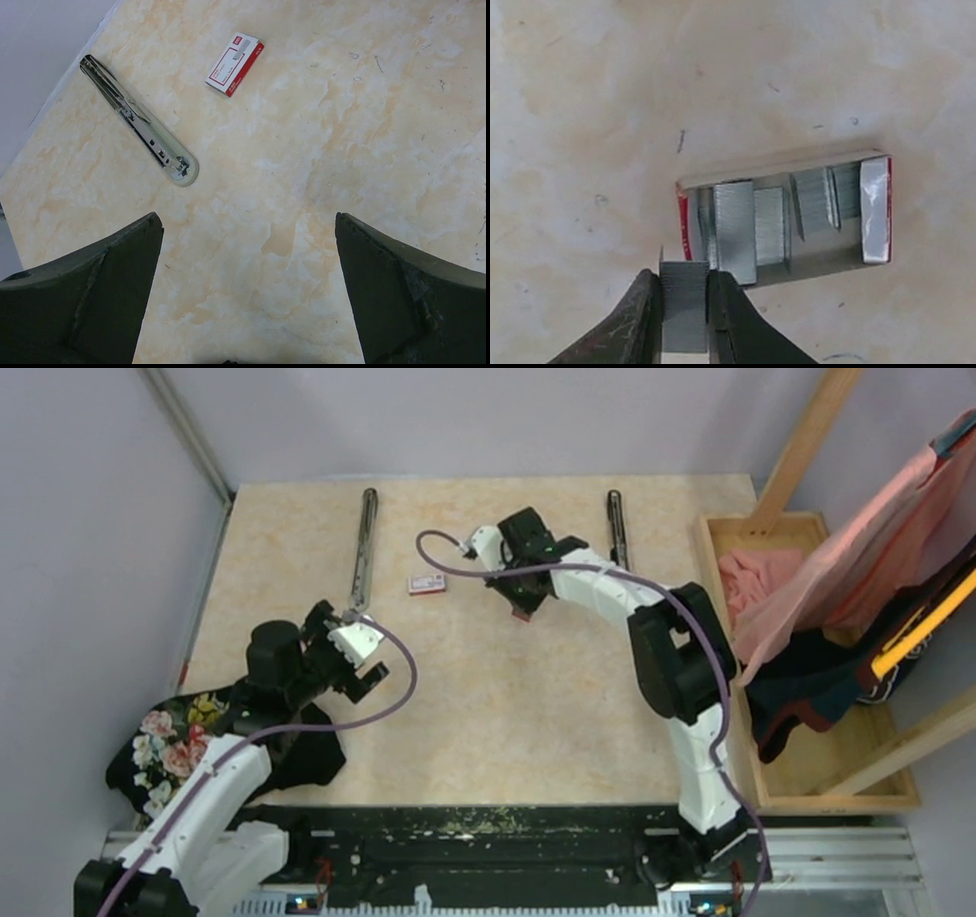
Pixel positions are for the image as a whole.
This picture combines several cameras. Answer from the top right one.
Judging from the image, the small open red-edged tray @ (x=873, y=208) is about 2.7 inches long.
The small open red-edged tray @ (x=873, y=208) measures 1.6 inches across.
